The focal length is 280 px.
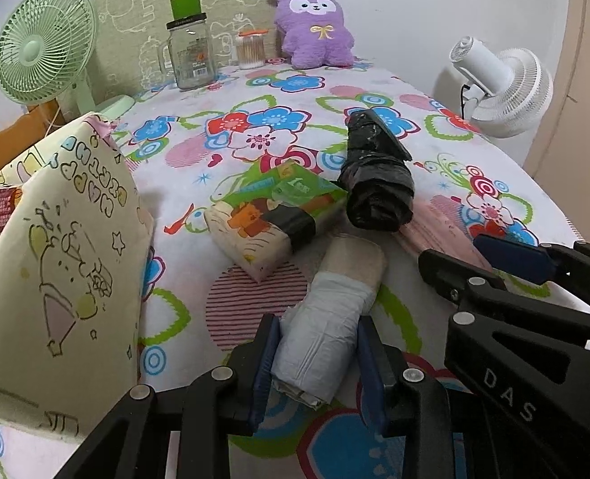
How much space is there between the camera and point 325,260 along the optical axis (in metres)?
0.146

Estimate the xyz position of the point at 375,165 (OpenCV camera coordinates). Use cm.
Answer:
(4.5, -4.2, 15.0)

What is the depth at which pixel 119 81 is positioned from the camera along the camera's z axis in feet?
1.519

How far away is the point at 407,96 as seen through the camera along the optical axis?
32.8 cm

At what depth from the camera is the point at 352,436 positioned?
0.308 ft

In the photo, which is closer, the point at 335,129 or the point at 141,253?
the point at 141,253

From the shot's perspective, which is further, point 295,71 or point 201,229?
point 295,71

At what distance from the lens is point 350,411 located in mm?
102

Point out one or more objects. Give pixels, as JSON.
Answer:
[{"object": "yellow printed gift bag", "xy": [51, 268]}]

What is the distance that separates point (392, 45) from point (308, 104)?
46.4cm

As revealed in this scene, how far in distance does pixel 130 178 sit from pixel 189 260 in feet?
0.217

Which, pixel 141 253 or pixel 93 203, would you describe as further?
pixel 141 253

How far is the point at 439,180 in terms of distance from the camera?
0.199 metres

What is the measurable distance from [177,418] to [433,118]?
35.5 centimetres

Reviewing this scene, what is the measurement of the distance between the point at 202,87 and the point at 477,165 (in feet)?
1.468

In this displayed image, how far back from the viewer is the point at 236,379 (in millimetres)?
76

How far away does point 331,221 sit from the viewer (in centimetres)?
16.0

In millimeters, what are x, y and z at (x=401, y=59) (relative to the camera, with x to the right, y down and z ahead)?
(268, -480, 577)
